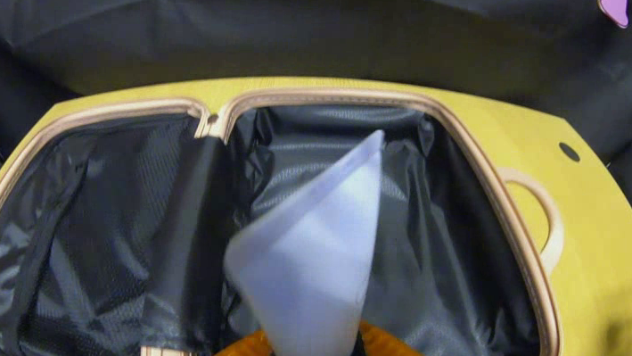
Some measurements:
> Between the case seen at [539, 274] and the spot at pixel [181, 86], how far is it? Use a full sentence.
In the real scene, the spot at pixel [181, 86] and the case seen at [539, 274] are separated by 19.1 inches, point to point.
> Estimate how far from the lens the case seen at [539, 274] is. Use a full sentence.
Along the camera's viewing axis, the case seen at [539, 274] is 5.1 inches out.
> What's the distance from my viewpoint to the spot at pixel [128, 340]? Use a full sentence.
In camera coordinates, the spot at pixel [128, 340] has a depth of 4.6 inches.
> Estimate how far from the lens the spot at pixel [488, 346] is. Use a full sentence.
In camera coordinates, the spot at pixel [488, 346] has a depth of 5.6 inches.
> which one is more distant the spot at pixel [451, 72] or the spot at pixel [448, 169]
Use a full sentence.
Of the spot at pixel [451, 72] and the spot at pixel [448, 169], the camera is farther from the spot at pixel [451, 72].
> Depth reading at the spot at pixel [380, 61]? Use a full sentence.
Along the camera's viewing axis, the spot at pixel [380, 61] is 15.0 inches out.
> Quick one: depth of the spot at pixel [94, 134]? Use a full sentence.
The depth of the spot at pixel [94, 134] is 9.2 inches.
